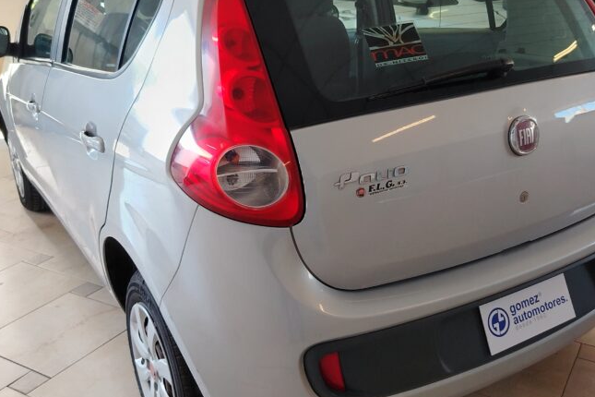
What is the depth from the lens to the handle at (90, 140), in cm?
181.2
